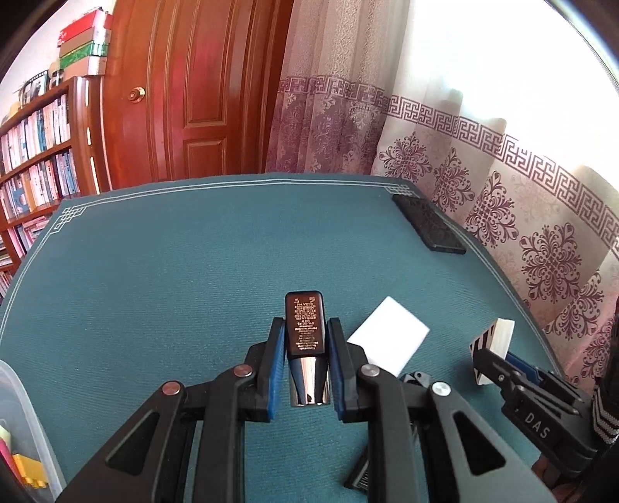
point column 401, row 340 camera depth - 15.9 cm.
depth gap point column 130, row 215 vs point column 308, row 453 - 15.7 cm.
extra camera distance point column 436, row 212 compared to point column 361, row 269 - 15.4 cm.
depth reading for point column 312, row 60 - 42.6 cm.
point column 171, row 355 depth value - 15.2 cm.
